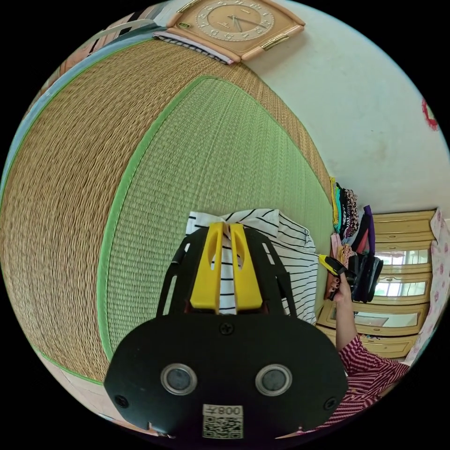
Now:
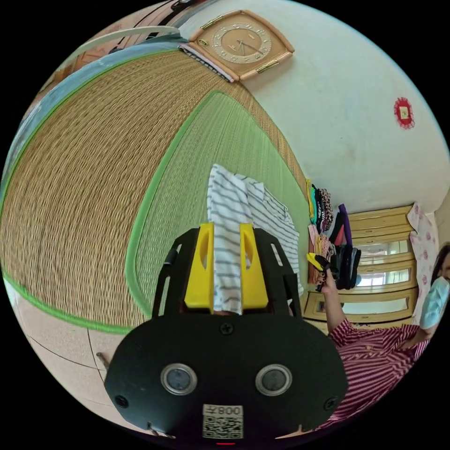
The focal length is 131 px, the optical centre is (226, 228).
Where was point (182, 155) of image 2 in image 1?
[133, 209]
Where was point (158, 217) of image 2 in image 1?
[118, 310]
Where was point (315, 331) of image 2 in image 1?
on the gripper
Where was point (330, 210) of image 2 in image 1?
[356, 216]
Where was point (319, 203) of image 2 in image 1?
[344, 206]
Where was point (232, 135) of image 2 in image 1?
[230, 139]
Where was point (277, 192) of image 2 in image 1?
[298, 210]
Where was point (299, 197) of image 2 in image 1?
[323, 204]
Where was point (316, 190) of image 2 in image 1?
[341, 190]
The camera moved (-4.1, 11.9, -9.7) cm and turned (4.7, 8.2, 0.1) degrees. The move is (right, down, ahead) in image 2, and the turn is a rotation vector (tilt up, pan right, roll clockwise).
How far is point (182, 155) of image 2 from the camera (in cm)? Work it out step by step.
Same point in image 1: (133, 209)
Lens distortion: too large to triangulate
Depth ≈ 20.6 cm
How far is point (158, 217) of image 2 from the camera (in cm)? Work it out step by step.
Same point in image 1: (118, 310)
Lens distortion: too large to triangulate
Depth ≈ 17.2 cm
